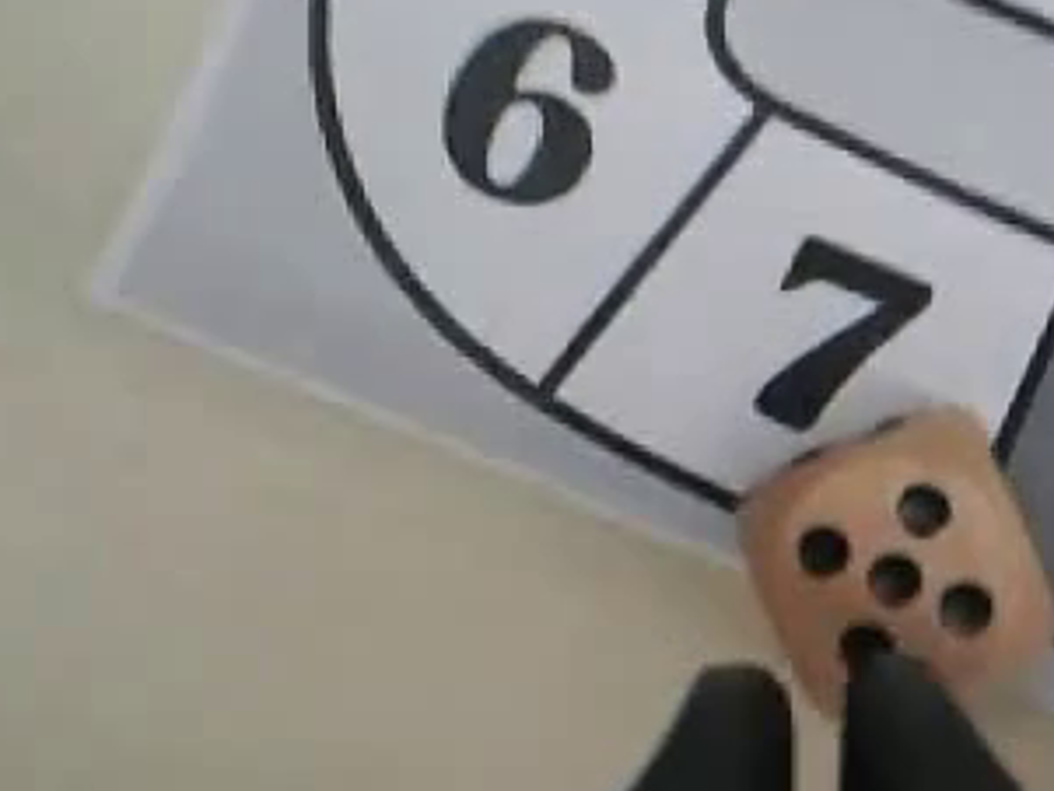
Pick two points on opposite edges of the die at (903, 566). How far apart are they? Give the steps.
Actual size ~ 2.8 cm
Edges: (771, 619), (1022, 519)
Size in pixels = sqrt((1022 - 771)**2 + (619 - 519)**2) = 270 px
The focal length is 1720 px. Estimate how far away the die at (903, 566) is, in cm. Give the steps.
Distance from the camera = focal length * actual size / size in pixels = 1720 * 2.8 / 270 = 17.8 cm
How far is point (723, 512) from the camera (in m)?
0.21
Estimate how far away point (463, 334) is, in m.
0.21
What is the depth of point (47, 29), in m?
0.21
